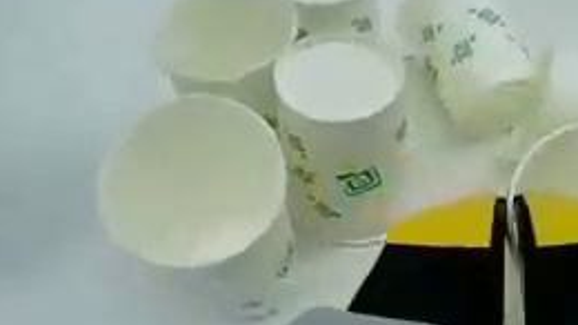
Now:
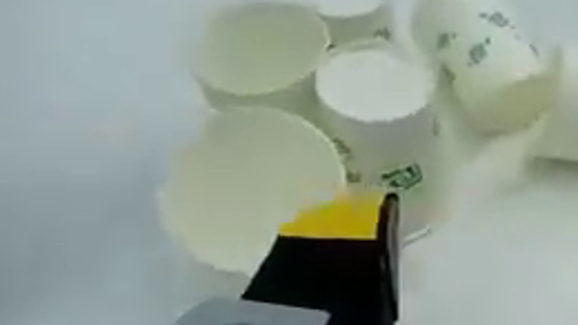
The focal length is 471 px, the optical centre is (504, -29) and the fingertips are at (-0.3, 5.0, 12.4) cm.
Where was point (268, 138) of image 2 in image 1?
[214, 130]
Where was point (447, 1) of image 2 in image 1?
out of view
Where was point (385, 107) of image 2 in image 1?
[344, 106]
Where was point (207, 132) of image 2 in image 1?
[145, 120]
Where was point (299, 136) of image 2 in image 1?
[247, 130]
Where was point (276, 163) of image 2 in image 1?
[220, 158]
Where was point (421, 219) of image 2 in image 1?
[378, 226]
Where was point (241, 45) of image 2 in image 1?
[202, 30]
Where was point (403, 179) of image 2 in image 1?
[360, 182]
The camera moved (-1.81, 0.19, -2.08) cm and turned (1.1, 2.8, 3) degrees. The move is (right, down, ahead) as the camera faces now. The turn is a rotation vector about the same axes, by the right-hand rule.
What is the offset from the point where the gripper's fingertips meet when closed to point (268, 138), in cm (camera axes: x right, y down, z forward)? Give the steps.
Match in image 1: (214, 130)
Lens distortion: too large to triangulate
Estimated depth ≈ 16.0 cm
Right of the camera ≈ -9.3 cm
Down from the camera ≈ 6.5 cm
Offset = (right, down, depth) − fingertips = (-9.3, 6.5, 16.0) − (-0.3, 5.0, 12.4) = (-9.0, 1.5, 3.6) cm
Between the fingers? no
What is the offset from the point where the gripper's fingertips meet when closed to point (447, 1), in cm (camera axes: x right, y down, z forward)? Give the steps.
Match in image 1: out of view, so can't triangulate
Estimated depth ≈ 29.5 cm
Right of the camera = (x − centre x) × depth / focal length = (447 − 504) × 29.5 / 471 = -3.6 cm
Down from the camera = (y − centre y) × depth / focal length = (1 − (-29)) × 29.5 / 471 = 1.9 cm
Offset = (right, down, depth) − fingertips = (-3.6, 1.9, 29.5) − (-0.3, 5.0, 12.4) = (-3.3, -3.1, 17.1) cm
Between the fingers? no
